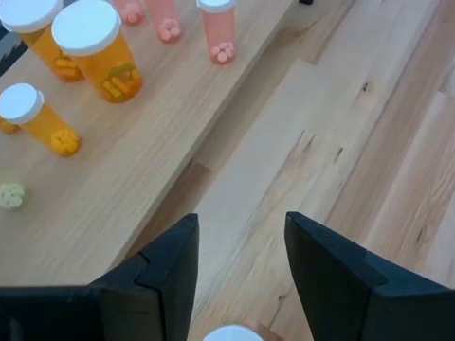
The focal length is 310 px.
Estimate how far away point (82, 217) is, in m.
0.227
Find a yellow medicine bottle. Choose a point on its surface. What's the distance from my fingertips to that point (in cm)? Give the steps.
Where the fingertips would meet: pixel (241, 227), depth ≈ 11.0 cm
Yellow medicine bottle: pixel (87, 34), depth ≈ 20.2 cm
Ahead = object depth - fingertip depth = 20.2 - 11.0 = 9.2 cm
Right of the fingertips ≈ -9.3 cm
Down from the fingertips ≈ -11.1 cm
Total distance = √(ahead² + right² + down²) = √(9.2² + (-9.3)² + (-11.1)²) = 17.2 cm
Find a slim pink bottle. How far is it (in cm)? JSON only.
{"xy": [224, 27], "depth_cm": 23.1}
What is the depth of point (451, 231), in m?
0.243
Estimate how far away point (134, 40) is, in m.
0.286
